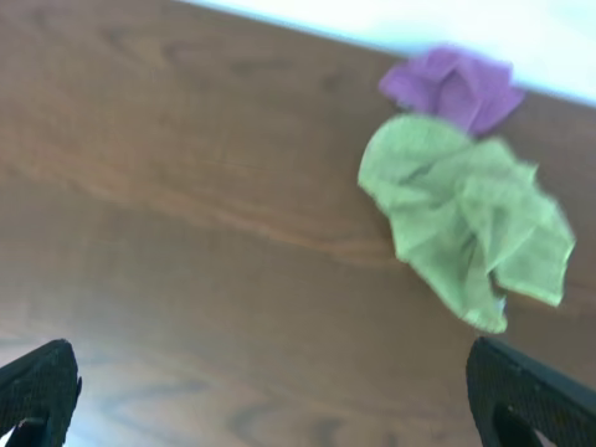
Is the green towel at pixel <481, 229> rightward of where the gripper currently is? Yes
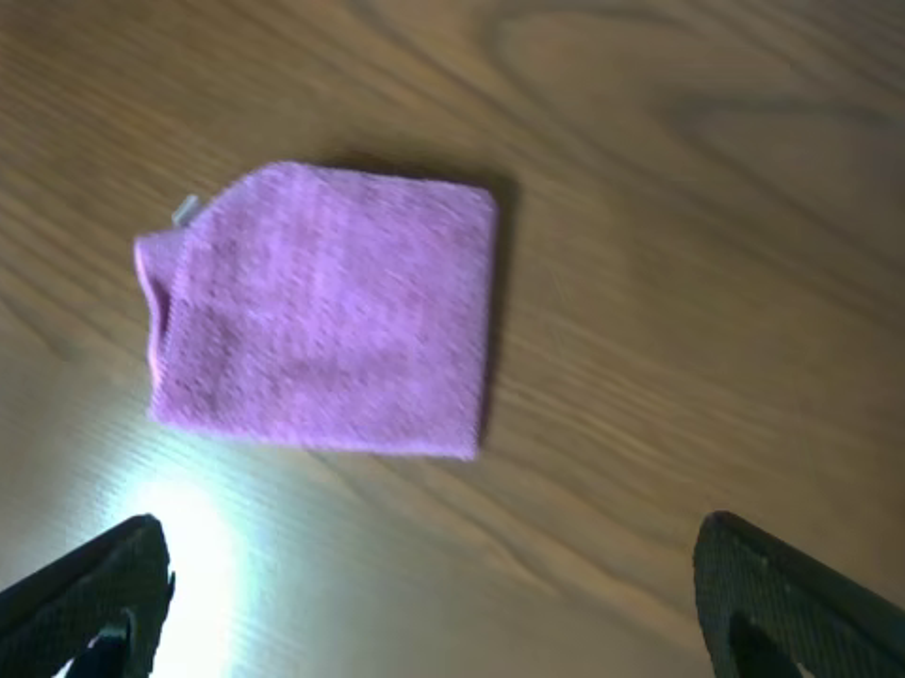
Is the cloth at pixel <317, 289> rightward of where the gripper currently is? No
